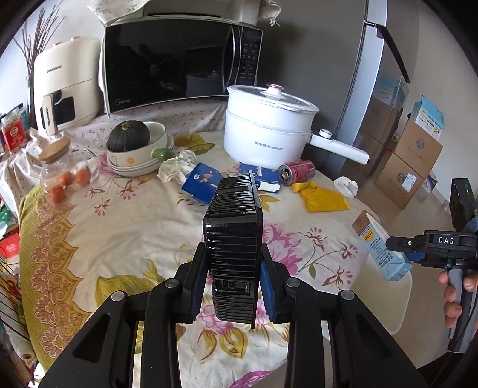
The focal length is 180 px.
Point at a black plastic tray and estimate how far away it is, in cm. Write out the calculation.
Pixel: (231, 239)
Edge pixels: (205, 248), (261, 250)
Size in pixels = √((261 - 205)² + (250 - 248)²) = 56 px
Actual size ≈ 3.1 cm
Distance = focal length × actual size / size in pixels = 180 × 3.1 / 56 = 10.0 cm
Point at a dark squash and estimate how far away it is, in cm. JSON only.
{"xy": [128, 137], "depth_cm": 32.6}
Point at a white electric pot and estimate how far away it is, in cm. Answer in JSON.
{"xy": [267, 131], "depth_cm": 37.0}
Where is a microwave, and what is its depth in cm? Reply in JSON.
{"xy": [179, 60], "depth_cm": 36.0}
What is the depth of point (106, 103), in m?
0.331
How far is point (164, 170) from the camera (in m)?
0.333
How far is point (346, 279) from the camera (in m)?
0.246
